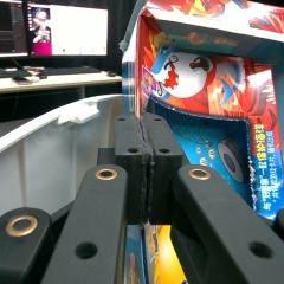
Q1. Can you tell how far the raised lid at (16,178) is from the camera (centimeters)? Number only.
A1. 9.5

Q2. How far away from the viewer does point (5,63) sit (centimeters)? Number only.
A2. 169.7

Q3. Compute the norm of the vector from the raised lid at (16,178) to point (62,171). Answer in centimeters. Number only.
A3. 2.9

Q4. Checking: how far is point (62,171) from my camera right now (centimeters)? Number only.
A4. 12.2

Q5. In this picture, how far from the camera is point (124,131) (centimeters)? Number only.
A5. 10.1

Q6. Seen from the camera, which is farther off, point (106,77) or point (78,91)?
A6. point (78,91)

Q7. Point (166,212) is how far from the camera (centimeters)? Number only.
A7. 9.1

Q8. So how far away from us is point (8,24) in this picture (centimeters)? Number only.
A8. 162.4

